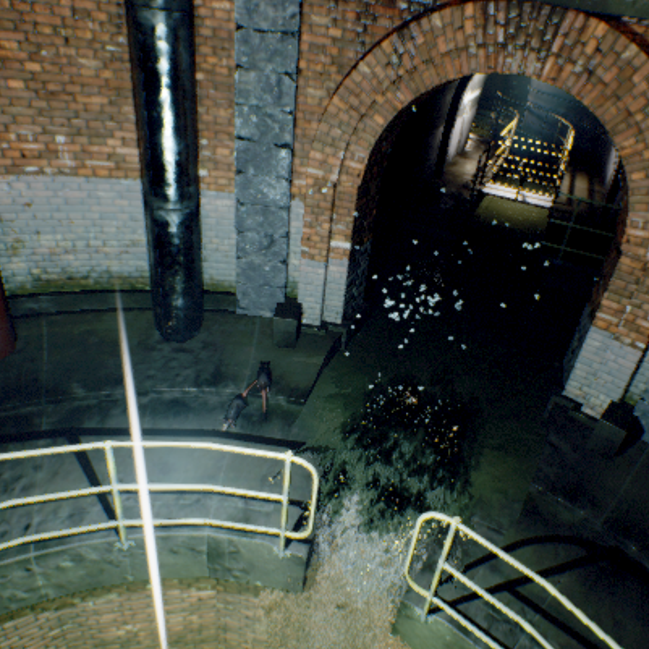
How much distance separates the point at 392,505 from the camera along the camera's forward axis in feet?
18.9

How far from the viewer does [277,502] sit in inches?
211

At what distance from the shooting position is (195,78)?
5.83 meters

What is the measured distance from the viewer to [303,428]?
6346 millimetres

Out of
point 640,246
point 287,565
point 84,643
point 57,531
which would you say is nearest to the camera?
point 57,531

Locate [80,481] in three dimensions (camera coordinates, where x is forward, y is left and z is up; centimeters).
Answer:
(544, 241, -157)

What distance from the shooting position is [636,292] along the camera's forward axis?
5.48 m

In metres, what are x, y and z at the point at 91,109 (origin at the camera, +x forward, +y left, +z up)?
(6.13, 2.59, 2.43)

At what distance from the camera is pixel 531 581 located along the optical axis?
476 centimetres

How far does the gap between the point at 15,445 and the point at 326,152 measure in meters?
4.70

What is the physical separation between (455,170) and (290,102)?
9.74m

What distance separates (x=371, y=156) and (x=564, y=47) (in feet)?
7.95

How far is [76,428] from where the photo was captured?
6.06m

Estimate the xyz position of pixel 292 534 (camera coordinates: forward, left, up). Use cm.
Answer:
(477, 27, -192)

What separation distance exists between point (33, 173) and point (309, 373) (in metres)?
4.02

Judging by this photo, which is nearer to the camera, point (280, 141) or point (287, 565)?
point (287, 565)

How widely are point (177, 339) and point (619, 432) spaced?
565 centimetres

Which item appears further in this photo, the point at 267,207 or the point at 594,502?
the point at 267,207

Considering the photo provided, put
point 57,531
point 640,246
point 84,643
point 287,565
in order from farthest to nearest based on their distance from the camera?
point 84,643 → point 640,246 → point 287,565 → point 57,531

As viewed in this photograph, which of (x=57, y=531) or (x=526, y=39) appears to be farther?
(x=526, y=39)

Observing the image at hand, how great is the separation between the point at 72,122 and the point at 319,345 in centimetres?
397

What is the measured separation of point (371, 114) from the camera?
6.11 m

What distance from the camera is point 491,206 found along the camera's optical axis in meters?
15.4
